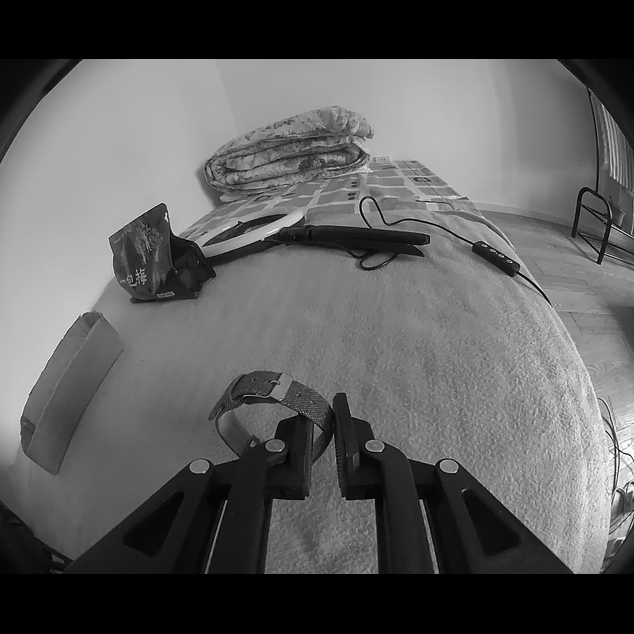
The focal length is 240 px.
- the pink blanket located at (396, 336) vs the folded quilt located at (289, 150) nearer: the pink blanket
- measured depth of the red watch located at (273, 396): 97 mm
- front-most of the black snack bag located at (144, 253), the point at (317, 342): the point at (317, 342)
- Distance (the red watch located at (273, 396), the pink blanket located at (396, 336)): 129 mm
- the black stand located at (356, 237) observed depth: 299 mm
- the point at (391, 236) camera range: 277 mm
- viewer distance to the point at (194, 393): 196 mm
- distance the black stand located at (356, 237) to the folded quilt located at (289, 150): 813 mm
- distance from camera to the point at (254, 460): 69 mm
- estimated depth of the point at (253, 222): 526 mm
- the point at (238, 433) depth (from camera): 123 mm
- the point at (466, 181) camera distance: 1052 mm
